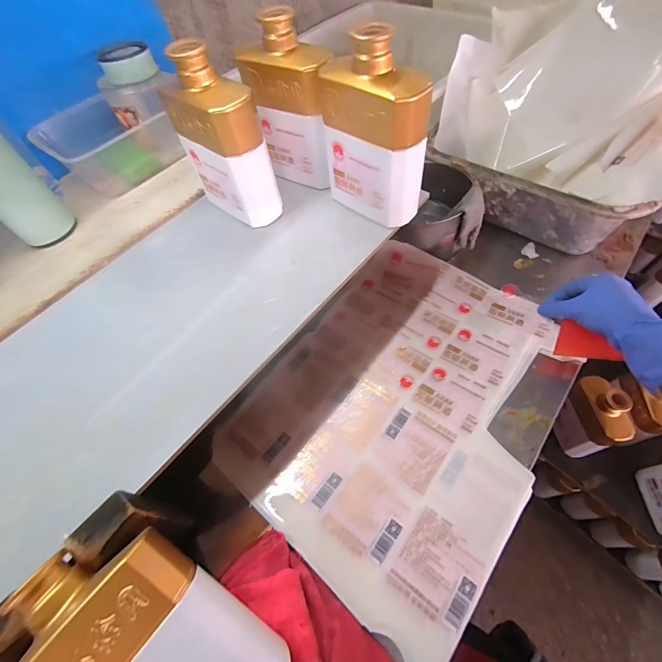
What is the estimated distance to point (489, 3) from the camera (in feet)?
2.47

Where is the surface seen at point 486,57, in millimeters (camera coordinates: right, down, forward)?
(248, -436, 545)

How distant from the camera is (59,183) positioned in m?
0.46

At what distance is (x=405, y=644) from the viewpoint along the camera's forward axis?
284 millimetres

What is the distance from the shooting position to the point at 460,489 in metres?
0.34

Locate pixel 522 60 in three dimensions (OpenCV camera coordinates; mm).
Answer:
(295, -416, 526)

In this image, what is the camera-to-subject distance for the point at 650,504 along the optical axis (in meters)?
0.60

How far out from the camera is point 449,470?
354mm

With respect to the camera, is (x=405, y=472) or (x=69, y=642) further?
(x=405, y=472)

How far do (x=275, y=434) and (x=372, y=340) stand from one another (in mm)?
169

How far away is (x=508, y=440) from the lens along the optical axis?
360 mm

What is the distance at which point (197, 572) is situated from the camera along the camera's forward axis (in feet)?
0.78

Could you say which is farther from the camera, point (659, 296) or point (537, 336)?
point (659, 296)

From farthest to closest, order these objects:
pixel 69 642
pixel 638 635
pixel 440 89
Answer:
pixel 638 635, pixel 440 89, pixel 69 642

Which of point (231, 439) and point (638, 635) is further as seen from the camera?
point (638, 635)

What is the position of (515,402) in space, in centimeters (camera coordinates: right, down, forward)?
(21.0, 8.1, 38.8)

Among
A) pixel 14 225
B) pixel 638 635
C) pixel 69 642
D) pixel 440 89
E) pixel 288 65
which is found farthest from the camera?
pixel 638 635

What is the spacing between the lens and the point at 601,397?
1.843ft

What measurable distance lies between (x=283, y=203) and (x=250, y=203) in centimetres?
6.0

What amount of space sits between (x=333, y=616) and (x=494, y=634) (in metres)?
0.36

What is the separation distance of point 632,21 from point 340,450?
26.91 inches

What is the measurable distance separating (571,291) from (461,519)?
289 millimetres

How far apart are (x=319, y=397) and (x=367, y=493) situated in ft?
0.40
